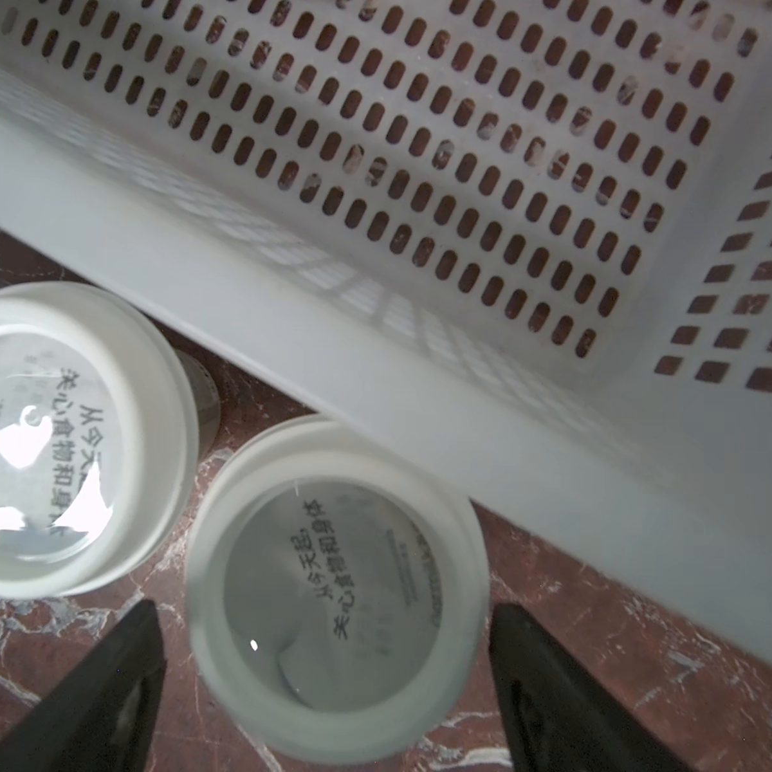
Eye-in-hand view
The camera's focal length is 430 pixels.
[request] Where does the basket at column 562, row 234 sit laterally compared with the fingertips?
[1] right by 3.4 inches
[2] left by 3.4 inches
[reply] [1]
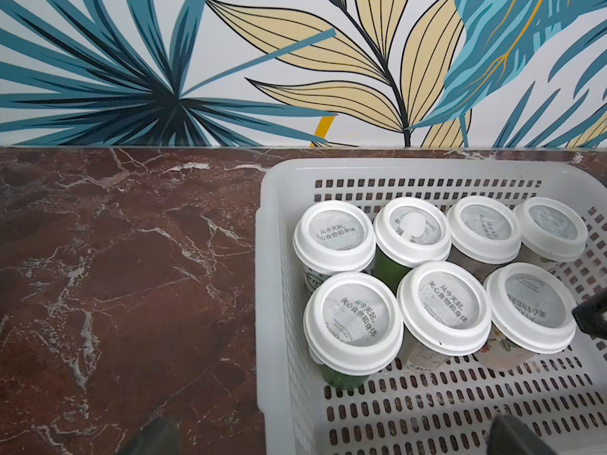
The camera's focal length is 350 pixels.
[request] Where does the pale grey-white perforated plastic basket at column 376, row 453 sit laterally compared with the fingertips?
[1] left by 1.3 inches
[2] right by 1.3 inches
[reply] [2]
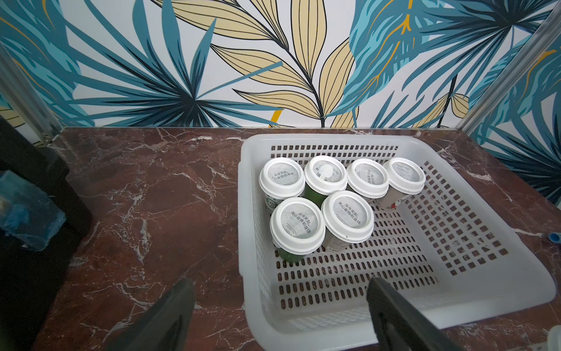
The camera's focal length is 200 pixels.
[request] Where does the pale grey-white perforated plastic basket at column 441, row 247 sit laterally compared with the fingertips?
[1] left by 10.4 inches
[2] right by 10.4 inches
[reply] [2]
